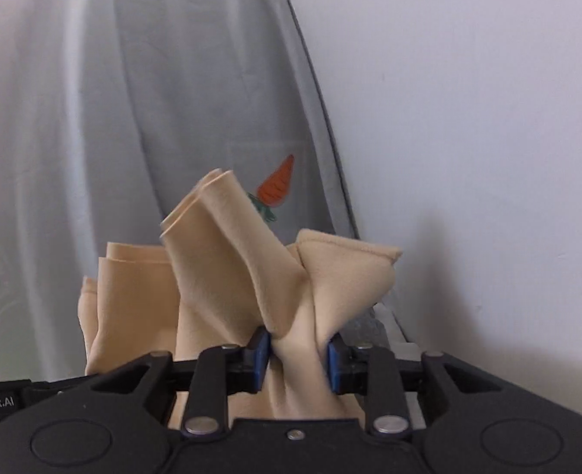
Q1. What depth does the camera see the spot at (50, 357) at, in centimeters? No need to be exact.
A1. 32 cm

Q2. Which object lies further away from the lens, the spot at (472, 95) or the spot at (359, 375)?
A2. the spot at (472, 95)

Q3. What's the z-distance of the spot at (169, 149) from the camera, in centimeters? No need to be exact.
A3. 27 cm

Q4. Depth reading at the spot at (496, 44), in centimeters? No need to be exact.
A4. 9 cm

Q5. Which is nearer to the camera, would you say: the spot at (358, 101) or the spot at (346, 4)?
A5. the spot at (346, 4)

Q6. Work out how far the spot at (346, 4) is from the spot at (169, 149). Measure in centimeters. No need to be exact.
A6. 19 cm

